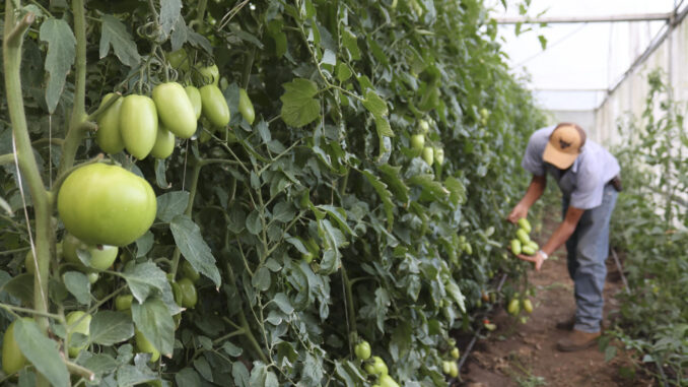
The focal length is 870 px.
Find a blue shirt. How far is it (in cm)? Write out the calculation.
Pixel: (579, 172)
Edges: (526, 148), (605, 184)
Size in pixels = √((605 - 526)² + (184 - 148)²) = 87 px
Actual size ≈ 48.5 cm
Depth = focal length × actual size / size in pixels = 870 × 48.5 / 87 = 485.0 cm
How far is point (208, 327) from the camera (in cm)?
289.1
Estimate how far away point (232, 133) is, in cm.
278.2
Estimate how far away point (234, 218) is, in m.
2.87
